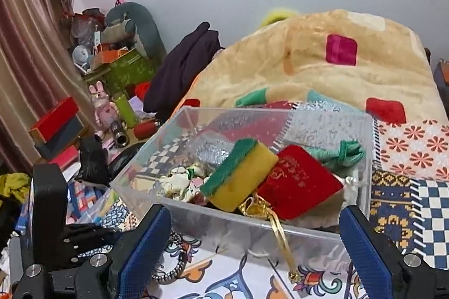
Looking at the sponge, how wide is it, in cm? 4 centimetres
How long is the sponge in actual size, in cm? 7 centimetres
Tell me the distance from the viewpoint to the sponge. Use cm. 21 centimetres
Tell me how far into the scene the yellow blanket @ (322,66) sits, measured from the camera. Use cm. 61 centimetres
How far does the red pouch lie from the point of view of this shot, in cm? 20 centimetres
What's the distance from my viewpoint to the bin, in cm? 21 centimetres
